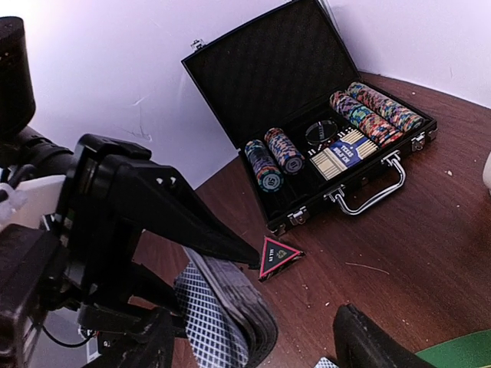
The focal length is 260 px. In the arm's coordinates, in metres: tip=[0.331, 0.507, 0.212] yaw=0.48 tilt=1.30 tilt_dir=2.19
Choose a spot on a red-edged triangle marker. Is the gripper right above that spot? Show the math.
Red-edged triangle marker: at (278, 254)
Where the gripper would land: (253, 321)
Gap right in the image ≈ -0.052 m (as if seen from straight overhead; perspective puts the point's pixel right of the landing spot)
Gap up in the image ≈ 0.153 m
Image right, in the arm's axes = (cos(yaw), sin(yaw)) = (cos(0.48), sin(0.48)) = (0.887, 0.462)
Image up, in the arm's axes = (-sin(yaw), cos(yaw)) = (-0.462, 0.887)
Move = gap right × image right + gap up × image up = -0.052 × (0.887, 0.462) + 0.153 × (-0.462, 0.887) = (-0.117, 0.112) m
New position = tip + move = (0.331, 0.507) + (-0.117, 0.112) = (0.214, 0.619) m
Distance to move = √((-0.117)² + 0.112²) = 0.162 m
Lined up (within 0.02 m)? 0.162 ≥ 0.02, so no
